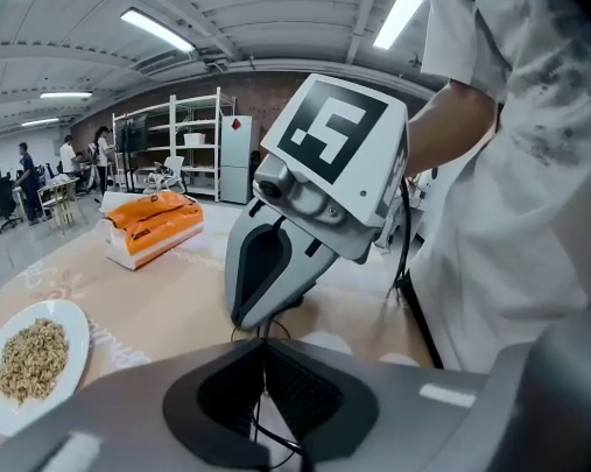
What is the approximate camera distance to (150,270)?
181 mm

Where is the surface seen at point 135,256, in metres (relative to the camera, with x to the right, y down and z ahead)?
(-0.207, 0.024, 0.169)

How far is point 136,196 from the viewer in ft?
0.613

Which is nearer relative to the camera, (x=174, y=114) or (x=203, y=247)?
(x=203, y=247)

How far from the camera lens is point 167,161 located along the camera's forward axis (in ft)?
7.229

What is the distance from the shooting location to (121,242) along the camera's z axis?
0.515 feet

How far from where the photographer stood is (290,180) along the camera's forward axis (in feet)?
0.385

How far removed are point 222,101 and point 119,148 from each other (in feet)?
7.677

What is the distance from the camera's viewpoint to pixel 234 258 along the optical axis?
148 mm

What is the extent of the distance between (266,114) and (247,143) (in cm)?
85.6

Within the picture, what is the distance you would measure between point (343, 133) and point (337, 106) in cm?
1.8

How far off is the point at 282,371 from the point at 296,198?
0.352ft

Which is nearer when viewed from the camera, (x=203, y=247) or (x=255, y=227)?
(x=255, y=227)

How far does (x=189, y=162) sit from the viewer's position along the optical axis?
302.8cm

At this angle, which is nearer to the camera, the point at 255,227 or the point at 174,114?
the point at 255,227

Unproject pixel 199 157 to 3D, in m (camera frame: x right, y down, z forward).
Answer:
(-1.833, -1.613, 3.021)

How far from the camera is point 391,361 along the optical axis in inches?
5.70

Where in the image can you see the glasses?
[260,408]
